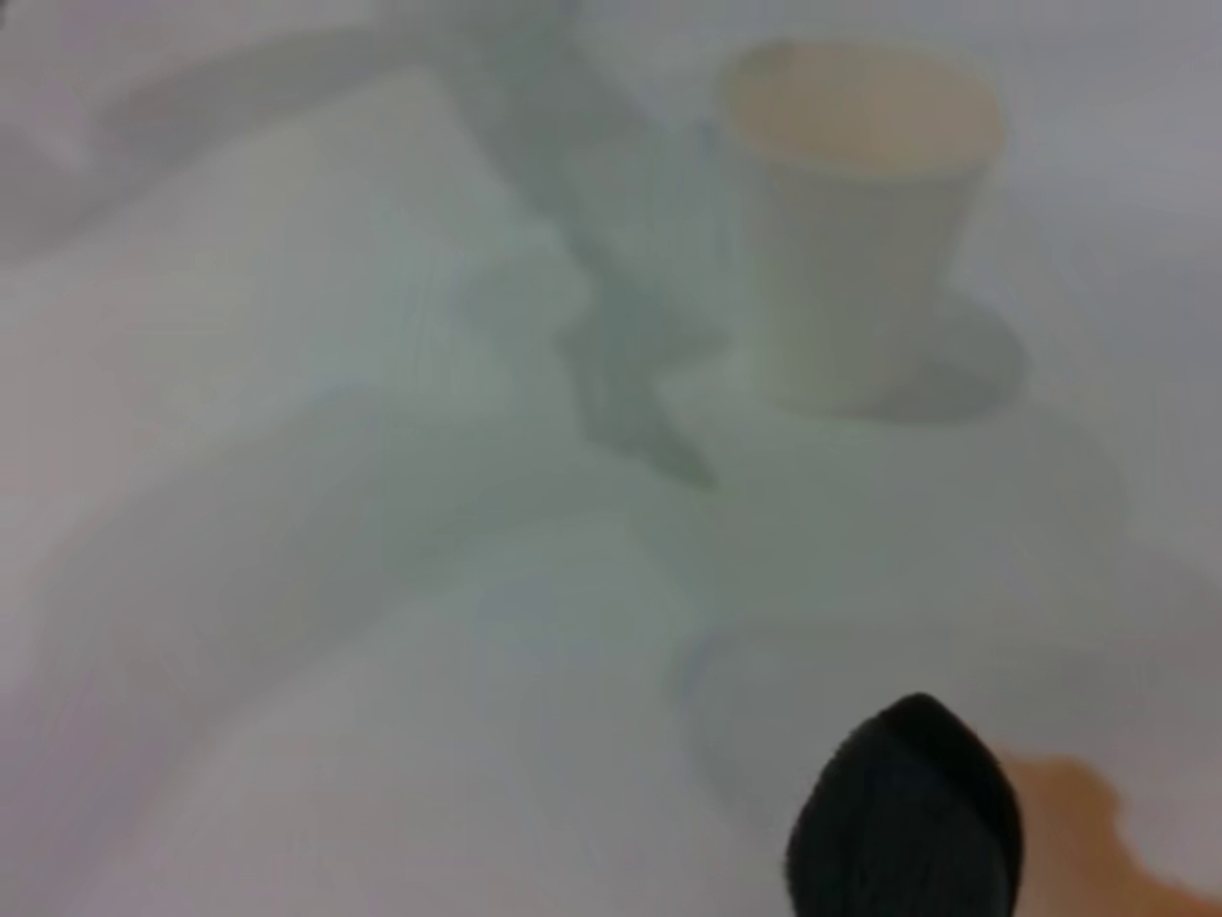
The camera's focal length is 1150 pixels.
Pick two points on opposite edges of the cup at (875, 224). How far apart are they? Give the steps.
Actual size ≈ 9.9 cm
Opposite edges: (849, 42), (898, 386)
Size in the image = √((898 - 849)² + (386 - 42)²) = 347 px
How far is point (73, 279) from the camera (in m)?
0.38
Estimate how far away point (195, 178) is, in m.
0.42
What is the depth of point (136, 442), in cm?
32.5
